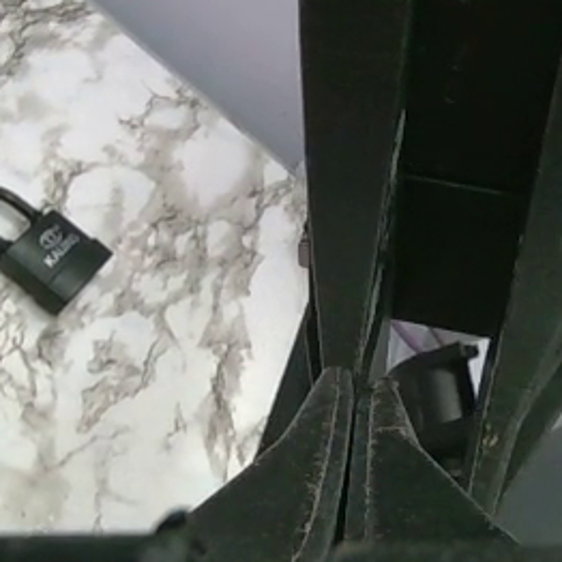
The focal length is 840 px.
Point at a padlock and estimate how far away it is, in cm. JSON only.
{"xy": [54, 258], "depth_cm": 51.0}
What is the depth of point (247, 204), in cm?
70.1
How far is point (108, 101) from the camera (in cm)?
64.4
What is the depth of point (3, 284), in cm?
50.7
